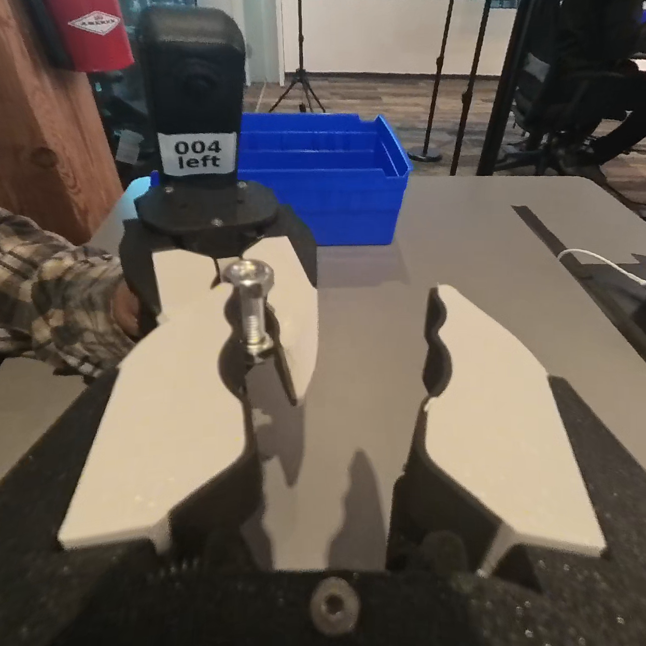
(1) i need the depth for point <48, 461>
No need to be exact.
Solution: 7cm
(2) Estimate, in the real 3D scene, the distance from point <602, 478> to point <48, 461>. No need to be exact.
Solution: 9cm
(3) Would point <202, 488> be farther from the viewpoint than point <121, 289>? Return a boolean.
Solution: false
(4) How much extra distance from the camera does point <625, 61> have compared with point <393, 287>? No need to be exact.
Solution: 146cm
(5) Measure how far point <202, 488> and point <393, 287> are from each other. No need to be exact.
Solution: 42cm
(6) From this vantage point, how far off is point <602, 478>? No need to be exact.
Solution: 7cm
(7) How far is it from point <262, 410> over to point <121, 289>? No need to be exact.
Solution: 14cm
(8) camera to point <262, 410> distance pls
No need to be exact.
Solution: 34cm
